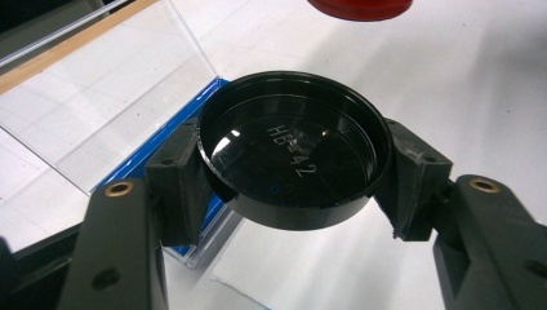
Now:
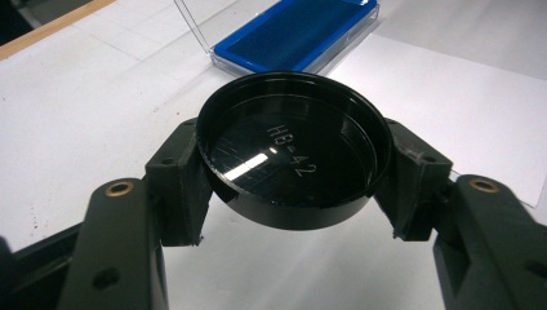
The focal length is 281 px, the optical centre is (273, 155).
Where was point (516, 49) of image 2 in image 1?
[463, 157]
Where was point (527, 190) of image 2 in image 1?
out of view
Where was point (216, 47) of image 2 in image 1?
[100, 185]
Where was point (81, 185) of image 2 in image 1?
out of view
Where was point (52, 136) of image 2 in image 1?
out of view
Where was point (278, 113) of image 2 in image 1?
moved
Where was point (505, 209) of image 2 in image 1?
on the gripper
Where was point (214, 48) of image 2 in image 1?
[98, 188]
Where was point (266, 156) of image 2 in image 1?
moved
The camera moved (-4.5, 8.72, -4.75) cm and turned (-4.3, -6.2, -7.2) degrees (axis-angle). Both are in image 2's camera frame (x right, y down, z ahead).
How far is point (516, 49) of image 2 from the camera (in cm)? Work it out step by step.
Same point in image 1: (463, 157)
Lens distortion: small
Without the rotation = (463, 157) rotated by (4.3, 6.2, 7.2) degrees = (510, 163)
Shift in y = 163 - 49 = 114 px
Pixels from centre = 163 - 155 = 8 px
Depth = (focal length · move down - pixels from centre · move ahead) / shift = (281 · 8.72 - 8 · (-4.75)) / 114 = (2450.32 - (-38)) / 114 = 2488.32 / 114 = 21.8 cm
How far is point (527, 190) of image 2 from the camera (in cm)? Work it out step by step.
Same point in image 1: out of view, so can't triangulate
Depth ≈ 15.0 cm
